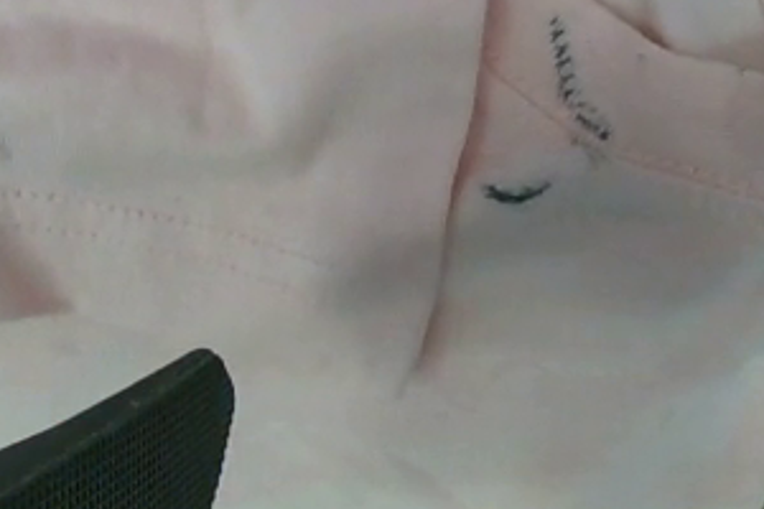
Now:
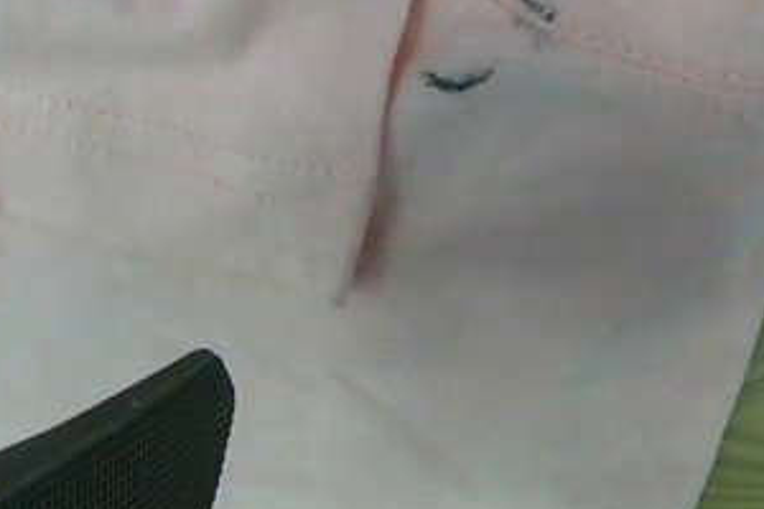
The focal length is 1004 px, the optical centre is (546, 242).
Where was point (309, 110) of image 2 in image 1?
[372, 218]
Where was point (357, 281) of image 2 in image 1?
[416, 375]
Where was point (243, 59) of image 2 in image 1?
[309, 172]
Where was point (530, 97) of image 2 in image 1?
[584, 206]
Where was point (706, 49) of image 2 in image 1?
[751, 162]
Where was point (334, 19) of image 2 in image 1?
[398, 134]
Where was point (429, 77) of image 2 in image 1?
[488, 190]
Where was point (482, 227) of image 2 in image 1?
[537, 323]
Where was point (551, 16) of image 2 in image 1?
[605, 134]
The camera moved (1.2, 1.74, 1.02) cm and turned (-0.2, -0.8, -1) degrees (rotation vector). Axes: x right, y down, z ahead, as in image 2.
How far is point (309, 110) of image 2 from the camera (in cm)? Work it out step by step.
In image 1: (372, 218)
Lens distortion: small
With the camera's turn undone = (372, 218) rotated by (0.2, 0.8, 1) degrees = (387, 212)
Shift in y = 212 - 110 = 102 px
Pixels from centre = 212 - 242 = -30 px
Depth = (focal length * move down - pixels from centre * move ahead) / shift = (1004 * 1.74 - (-30) * 1.02) / 102 = (1746.96 - (-30.6)) / 102 = 1777.56 / 102 = 17.4 cm
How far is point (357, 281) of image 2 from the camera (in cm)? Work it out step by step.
In image 1: (416, 375)
Lens distortion: small
With the camera's turn undone = (416, 375) rotated by (0.2, 0.8, 1) degrees = (428, 369)
Shift in y = 369 - 281 = 88 px
Pixels from centre = 369 - 242 = 127 px
Depth = (focal length * move down - pixels from centre * move ahead) / shift = (1004 * 1.74 - 127 * 1.02) / 88 = (1746.96 - 129.54) / 88 = 1617.42 / 88 = 18.4 cm
